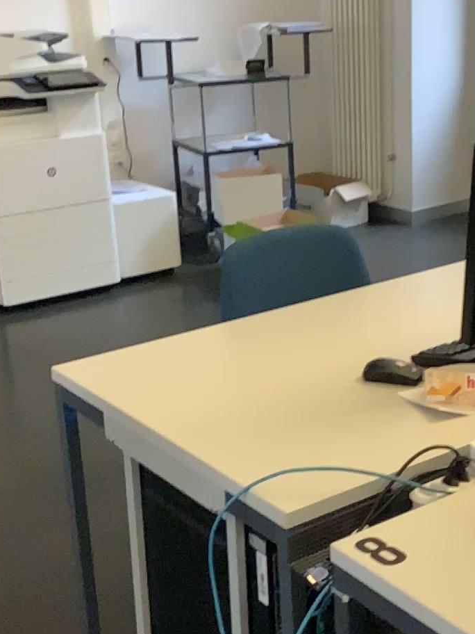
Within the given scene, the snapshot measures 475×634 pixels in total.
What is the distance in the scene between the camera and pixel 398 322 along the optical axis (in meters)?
2.33

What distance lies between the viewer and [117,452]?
6.57 ft

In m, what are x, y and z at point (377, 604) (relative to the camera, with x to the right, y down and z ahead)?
(0.18, 0.37, 1.41)

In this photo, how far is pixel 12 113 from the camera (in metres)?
4.92

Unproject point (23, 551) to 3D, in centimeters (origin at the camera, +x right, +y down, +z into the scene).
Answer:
(-56, 62, 295)

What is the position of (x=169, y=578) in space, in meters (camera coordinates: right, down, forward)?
(-0.12, 0.48, 2.04)

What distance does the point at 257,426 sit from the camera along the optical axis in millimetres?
1870

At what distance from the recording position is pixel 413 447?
1.76 m

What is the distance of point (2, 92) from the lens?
4.91 meters

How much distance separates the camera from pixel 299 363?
6.98 feet

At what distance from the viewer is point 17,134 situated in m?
4.93

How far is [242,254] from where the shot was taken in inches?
103
